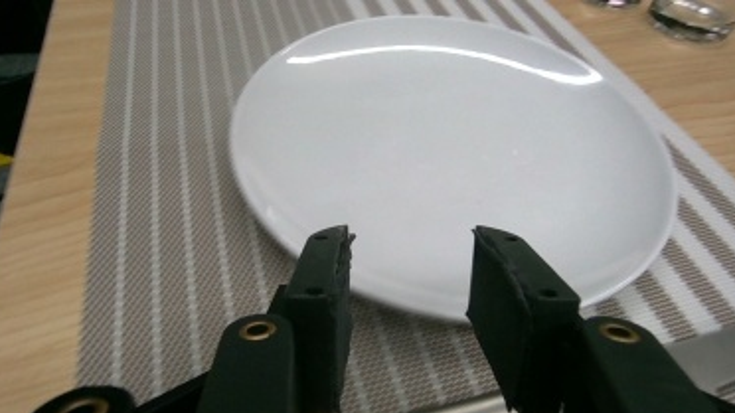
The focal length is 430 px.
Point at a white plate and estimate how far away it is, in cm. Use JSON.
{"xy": [425, 127], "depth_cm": 22.0}
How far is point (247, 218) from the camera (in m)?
0.183
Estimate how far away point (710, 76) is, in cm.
27.7
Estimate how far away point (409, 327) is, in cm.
15.8
